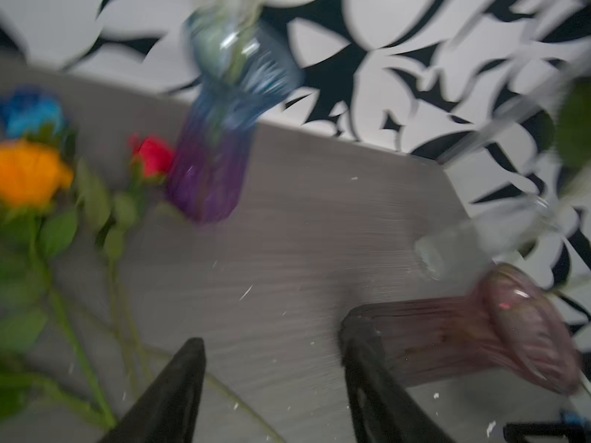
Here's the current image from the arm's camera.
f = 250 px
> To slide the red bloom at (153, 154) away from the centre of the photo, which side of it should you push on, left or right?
right
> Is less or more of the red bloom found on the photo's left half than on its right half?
more
